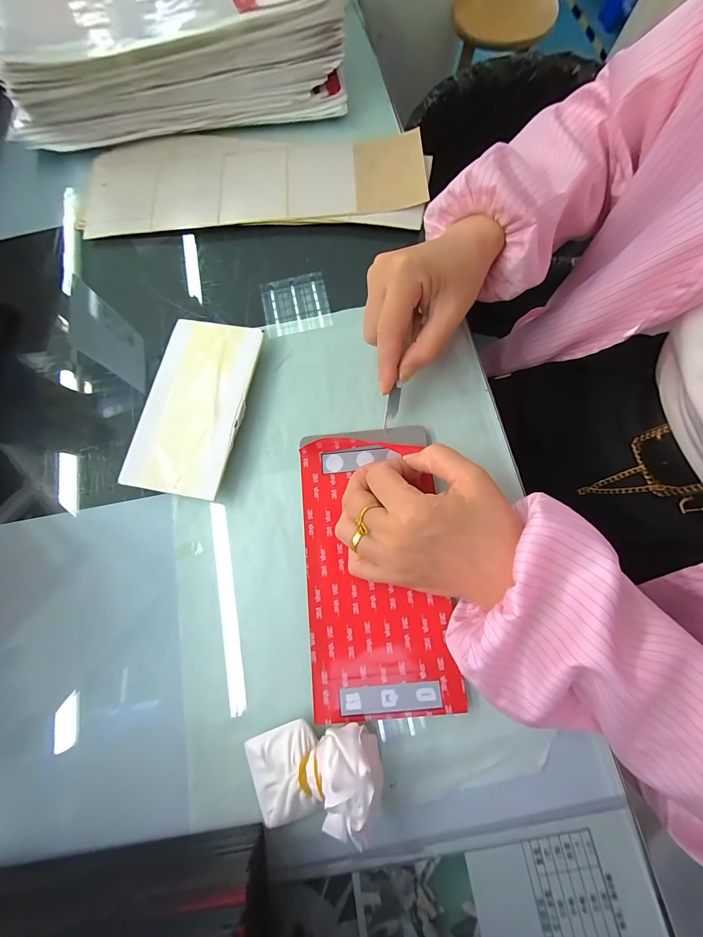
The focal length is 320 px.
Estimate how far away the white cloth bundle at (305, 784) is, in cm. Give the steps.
Endpoints: (253, 784), (383, 784)
Real size ≈ 7.6 cm
Size in pixels = 383 − 253 = 130 px
Distance from the camera = focal length × real size / size in pixels = 320 × 7.6 / 130 = 18.7 cm
